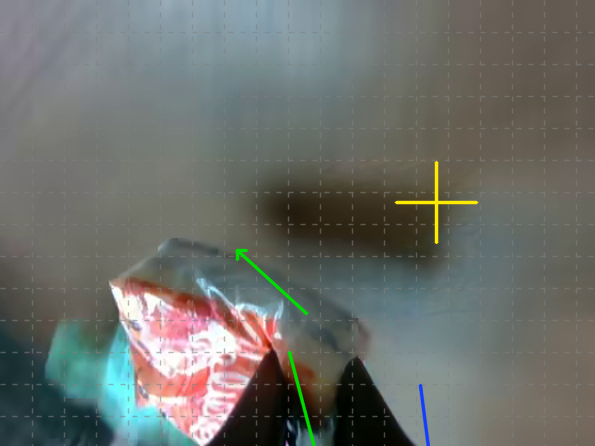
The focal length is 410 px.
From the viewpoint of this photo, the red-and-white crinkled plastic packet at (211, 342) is 99 millimeters away.
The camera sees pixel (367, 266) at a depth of 125 millimeters.
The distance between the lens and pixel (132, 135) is 140 millimeters.
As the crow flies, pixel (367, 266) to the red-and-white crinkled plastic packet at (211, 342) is 52 millimeters.
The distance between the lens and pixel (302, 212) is 124 millimeters.
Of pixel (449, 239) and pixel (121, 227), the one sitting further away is pixel (121, 227).
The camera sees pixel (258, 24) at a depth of 94 millimeters.
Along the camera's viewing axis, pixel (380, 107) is 92 millimeters out.
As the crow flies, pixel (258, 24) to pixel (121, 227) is 123 millimeters.
